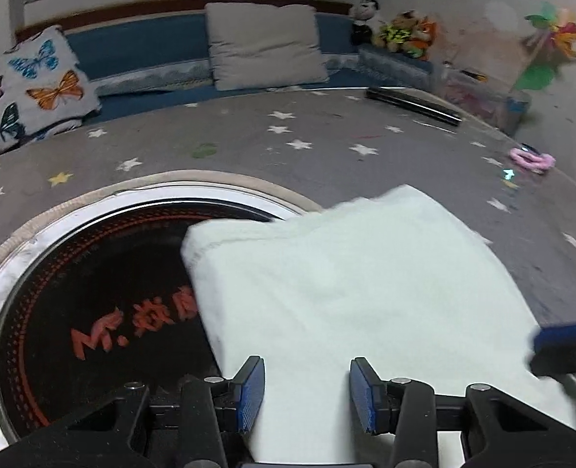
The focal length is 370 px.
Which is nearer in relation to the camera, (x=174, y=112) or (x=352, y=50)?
(x=174, y=112)

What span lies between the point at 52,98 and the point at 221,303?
1.432 meters

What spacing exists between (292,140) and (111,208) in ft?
0.668

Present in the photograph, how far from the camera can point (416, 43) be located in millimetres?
1736

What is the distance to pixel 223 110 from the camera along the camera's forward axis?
1.501 feet

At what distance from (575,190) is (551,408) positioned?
0.430 m

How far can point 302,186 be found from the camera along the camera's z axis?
1.035 feet

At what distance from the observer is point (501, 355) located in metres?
0.160

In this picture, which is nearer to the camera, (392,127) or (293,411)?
(293,411)

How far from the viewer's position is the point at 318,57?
177.1 centimetres

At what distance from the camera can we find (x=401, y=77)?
5.680 ft

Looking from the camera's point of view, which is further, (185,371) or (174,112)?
(174,112)

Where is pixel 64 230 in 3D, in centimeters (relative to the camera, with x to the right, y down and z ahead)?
(-18.0, -0.8, 25.3)

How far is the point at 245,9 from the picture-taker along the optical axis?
5.009 feet

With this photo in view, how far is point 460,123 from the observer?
1.769ft

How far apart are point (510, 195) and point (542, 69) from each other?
1280 millimetres

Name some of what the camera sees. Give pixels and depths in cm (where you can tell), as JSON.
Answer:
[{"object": "grey star-patterned table", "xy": [256, 148], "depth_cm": 36.8}, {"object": "butterfly cushion", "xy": [17, 95]}, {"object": "pale green folded garment", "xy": [355, 295], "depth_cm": 18.2}, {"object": "plain grey cushion", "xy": [267, 44], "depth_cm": 161.9}, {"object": "round black cooktop", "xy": [100, 295], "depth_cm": 20.7}]

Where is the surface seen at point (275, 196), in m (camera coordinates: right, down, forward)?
(-0.010, -0.031, 0.304)
